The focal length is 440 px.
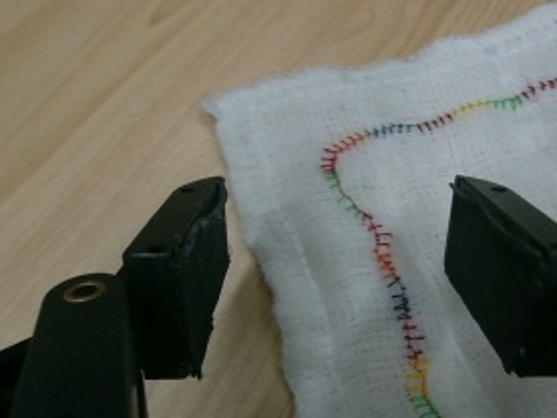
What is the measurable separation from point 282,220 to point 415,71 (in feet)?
0.222

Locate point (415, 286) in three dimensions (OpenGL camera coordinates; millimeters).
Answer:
(36, -21, -113)

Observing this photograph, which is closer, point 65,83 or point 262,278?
point 262,278

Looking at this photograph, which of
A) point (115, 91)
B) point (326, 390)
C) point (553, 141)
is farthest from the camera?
point (115, 91)

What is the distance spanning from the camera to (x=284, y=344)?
11.0 centimetres

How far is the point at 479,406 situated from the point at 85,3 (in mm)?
181

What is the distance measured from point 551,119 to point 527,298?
0.279 feet

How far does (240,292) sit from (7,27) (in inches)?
5.09

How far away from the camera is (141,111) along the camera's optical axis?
5.64 inches

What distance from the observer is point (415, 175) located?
0.127 metres

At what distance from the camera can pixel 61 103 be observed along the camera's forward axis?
14.7cm

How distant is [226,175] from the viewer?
13.2cm

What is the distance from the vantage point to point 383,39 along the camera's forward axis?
14.8cm

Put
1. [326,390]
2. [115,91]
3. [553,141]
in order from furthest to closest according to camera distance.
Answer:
[115,91], [553,141], [326,390]

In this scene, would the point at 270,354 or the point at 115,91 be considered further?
the point at 115,91

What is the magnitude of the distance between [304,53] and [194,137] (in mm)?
47

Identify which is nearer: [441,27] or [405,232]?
[405,232]

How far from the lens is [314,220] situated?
0.123 meters

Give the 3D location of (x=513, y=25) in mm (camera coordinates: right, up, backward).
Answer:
(82, 64, -147)

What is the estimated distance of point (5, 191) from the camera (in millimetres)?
135

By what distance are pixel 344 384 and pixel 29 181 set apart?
109 mm

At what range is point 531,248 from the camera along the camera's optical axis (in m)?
0.071

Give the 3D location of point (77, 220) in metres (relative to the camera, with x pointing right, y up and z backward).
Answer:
(-0.057, -0.003, -0.129)
